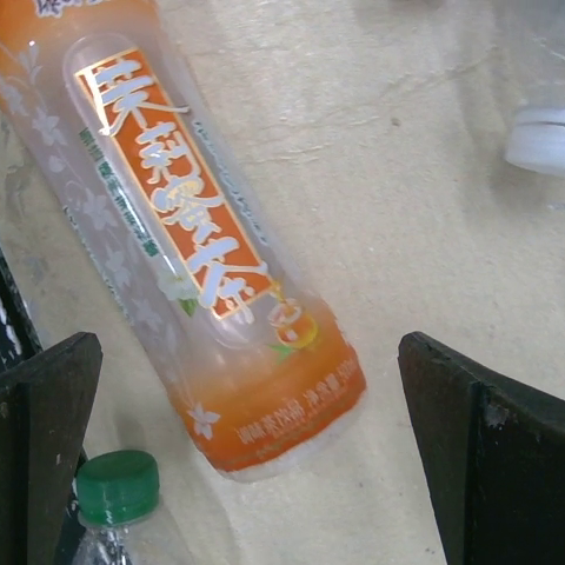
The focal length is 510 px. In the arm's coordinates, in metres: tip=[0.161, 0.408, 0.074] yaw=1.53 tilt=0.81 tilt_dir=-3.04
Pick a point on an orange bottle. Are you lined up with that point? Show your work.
Orange bottle: at (192, 236)
Spot straight below the gripper: (248, 342)
Gap right in the image ~ -0.017 m
Gap up in the image ~ 0.031 m
Image right, in the arm's axes = (cos(yaw), sin(yaw)) = (cos(1.53), sin(1.53)) = (0.041, 0.999)
Image up, in the arm's axes = (-sin(yaw), cos(yaw)) = (-0.999, 0.041)
Move = gap right * image right + gap up * image up = -0.017 * (0.041, 0.999) + 0.031 * (-0.999, 0.041) = (-0.032, -0.016) m
New position = tip + move = (0.161, 0.408) + (-0.032, -0.016) = (0.129, 0.392) m
Distance to move = sqrt((-0.032)**2 + (-0.016)**2) = 0.036 m
Lined up (within 0.02 m)? 0.036 >= 0.02, so no
